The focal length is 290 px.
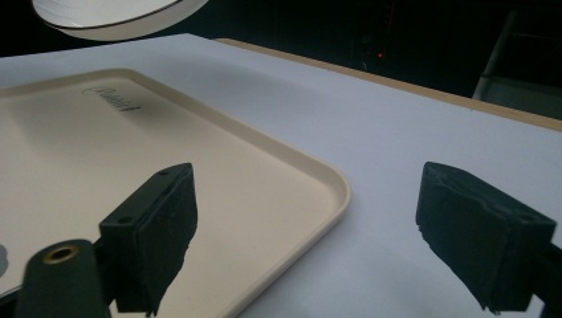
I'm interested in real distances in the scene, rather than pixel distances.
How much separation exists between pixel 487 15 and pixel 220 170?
4.468ft

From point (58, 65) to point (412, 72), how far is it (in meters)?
1.353

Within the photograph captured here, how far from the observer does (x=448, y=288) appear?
0.471 ft

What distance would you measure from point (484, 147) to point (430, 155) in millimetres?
58

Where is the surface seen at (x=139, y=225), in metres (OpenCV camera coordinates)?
(-0.030, 0.014, 0.061)

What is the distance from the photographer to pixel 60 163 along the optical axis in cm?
21.9

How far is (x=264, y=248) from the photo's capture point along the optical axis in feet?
0.521

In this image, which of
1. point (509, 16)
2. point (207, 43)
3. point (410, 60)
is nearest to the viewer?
point (207, 43)

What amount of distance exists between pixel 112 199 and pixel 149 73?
0.269 metres

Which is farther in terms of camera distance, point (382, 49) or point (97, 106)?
point (382, 49)

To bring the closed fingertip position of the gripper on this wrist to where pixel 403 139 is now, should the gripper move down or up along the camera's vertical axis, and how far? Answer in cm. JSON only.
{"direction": "up", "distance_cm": 2.4}

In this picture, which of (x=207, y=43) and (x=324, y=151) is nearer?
(x=324, y=151)

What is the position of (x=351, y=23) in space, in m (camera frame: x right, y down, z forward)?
(0.339, -0.644, 1.362)

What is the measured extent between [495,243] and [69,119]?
33.6cm

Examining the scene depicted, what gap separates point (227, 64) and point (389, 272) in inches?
15.40

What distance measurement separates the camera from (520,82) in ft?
3.830

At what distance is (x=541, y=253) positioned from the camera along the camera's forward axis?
61 mm

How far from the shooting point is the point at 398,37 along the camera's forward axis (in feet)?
4.338

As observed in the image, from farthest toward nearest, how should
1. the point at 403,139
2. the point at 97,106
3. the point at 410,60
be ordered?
the point at 410,60, the point at 97,106, the point at 403,139

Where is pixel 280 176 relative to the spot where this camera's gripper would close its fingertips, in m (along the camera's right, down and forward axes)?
(-0.009, 0.007, 0.099)

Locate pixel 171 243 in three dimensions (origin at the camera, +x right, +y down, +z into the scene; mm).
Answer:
(-29, 22, 76)

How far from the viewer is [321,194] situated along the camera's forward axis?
19.6 cm

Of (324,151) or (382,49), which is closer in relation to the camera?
(324,151)

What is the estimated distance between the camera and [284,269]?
5.55 inches

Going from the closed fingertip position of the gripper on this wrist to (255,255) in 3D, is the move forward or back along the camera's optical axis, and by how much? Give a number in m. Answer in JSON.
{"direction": "forward", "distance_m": 0.043}

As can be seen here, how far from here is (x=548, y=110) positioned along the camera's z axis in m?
1.143

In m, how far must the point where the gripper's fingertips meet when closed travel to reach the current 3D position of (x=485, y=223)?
0.061
